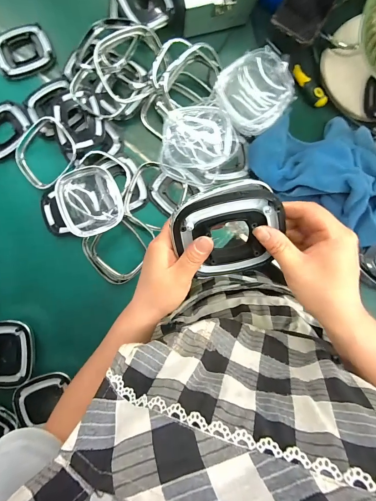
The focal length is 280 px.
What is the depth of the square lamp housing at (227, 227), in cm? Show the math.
Endpoints: (170, 227), (286, 227)
Physical size ≈ 12.4 cm
Size in the image = 286 - 170 = 116 px
Distance from the camera = focal length × physical size / size in the image = 280 × 12.4 / 116 = 29.9 cm
